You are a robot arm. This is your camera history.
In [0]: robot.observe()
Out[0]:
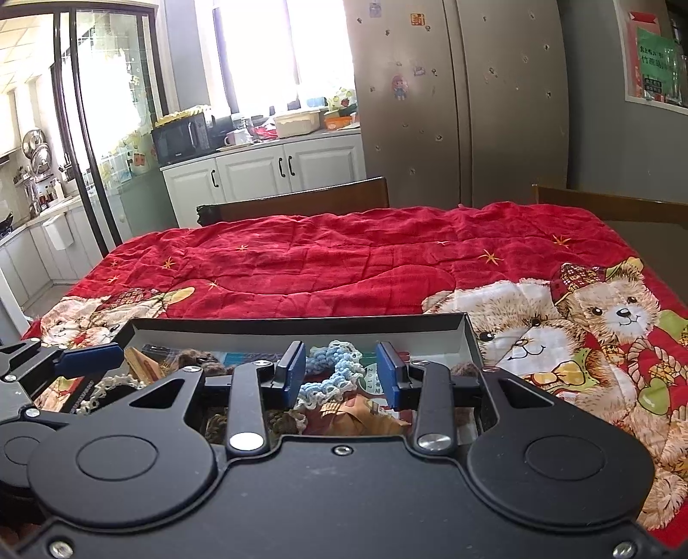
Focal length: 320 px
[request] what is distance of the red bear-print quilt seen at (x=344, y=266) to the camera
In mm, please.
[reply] 388mm.
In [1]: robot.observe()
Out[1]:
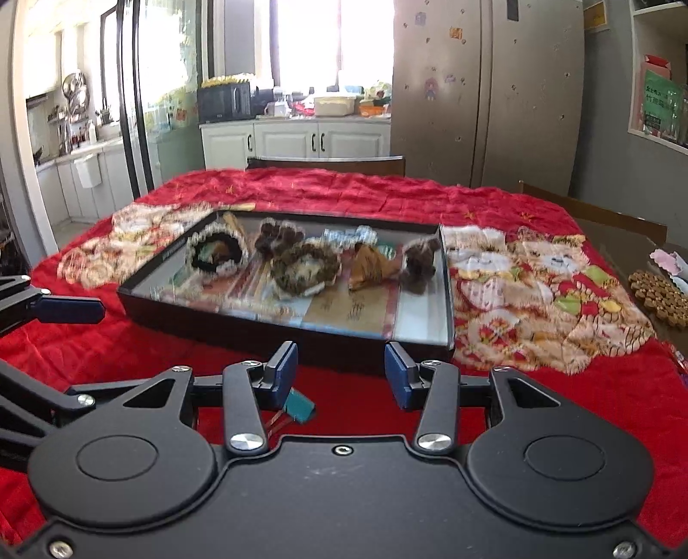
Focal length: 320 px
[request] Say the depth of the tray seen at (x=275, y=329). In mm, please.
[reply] 237mm.
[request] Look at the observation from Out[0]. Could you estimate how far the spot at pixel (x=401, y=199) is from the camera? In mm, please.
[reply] 1331mm.
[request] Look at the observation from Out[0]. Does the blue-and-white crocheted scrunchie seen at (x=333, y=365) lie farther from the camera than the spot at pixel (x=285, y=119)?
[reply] No.
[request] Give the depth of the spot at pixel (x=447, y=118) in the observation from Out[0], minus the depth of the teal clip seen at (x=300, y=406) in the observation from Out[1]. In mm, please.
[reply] 914mm.
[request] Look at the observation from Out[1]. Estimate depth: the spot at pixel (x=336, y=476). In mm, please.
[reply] 48mm.
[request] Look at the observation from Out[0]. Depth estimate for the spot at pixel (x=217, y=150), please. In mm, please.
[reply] 1761mm.
